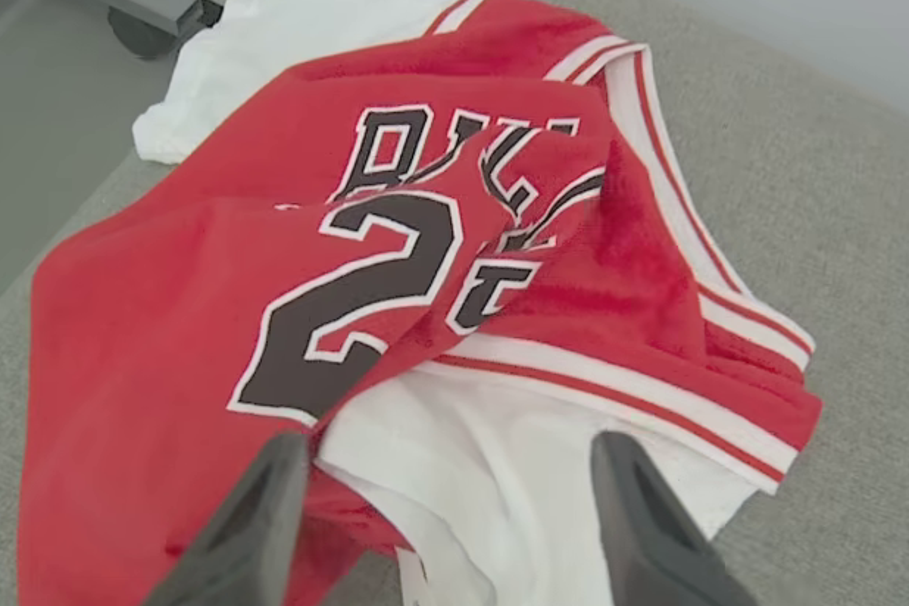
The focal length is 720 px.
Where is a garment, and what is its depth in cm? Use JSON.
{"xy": [419, 278], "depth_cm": 19.1}
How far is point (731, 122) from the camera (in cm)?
30.3
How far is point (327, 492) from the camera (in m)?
0.182
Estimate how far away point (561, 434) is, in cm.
21.6
